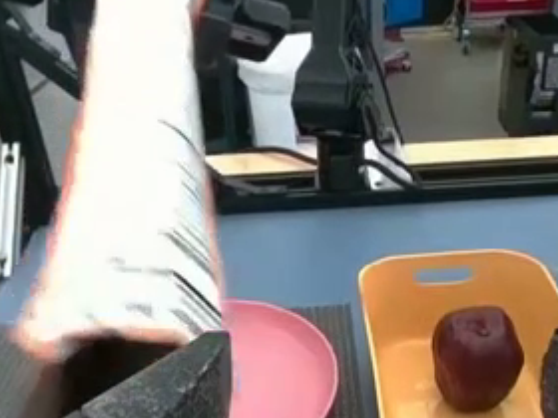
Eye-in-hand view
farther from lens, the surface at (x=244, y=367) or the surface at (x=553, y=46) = the surface at (x=553, y=46)
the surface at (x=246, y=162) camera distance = 34.4 in
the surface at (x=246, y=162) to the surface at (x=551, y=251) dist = 16.3 in
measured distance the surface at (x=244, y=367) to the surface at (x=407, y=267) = 6.0 in
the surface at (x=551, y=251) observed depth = 24.7 in
